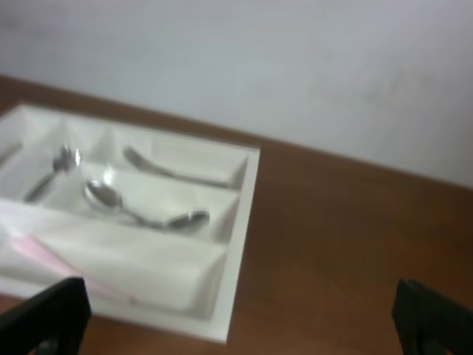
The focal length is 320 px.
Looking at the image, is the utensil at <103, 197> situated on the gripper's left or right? left
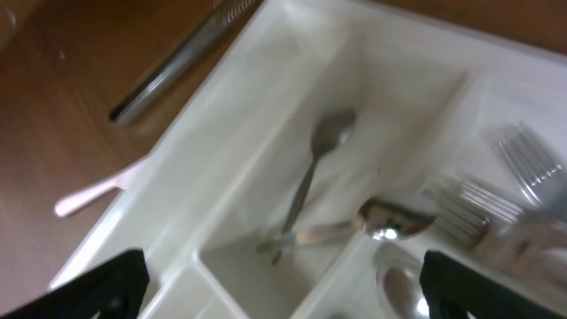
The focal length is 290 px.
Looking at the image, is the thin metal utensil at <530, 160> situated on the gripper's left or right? right
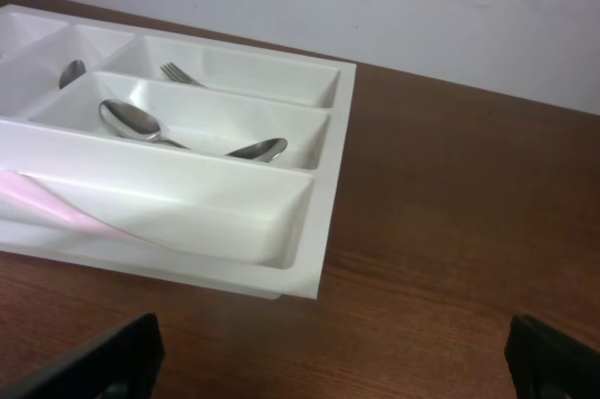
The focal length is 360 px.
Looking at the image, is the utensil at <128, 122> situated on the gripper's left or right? left
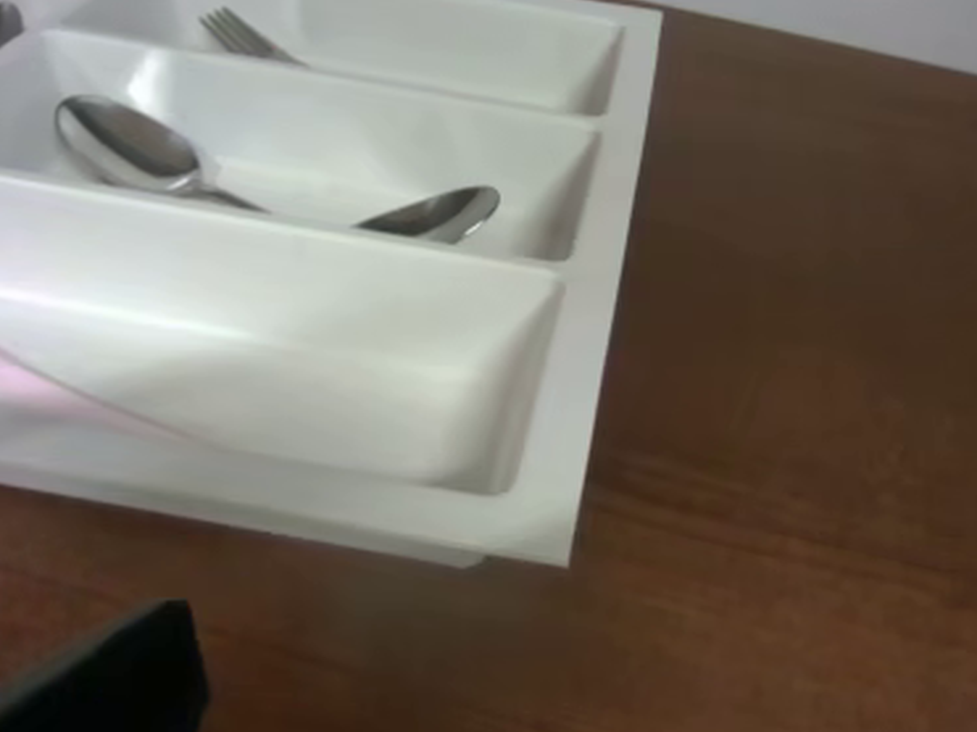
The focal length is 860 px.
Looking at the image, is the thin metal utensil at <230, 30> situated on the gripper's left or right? left
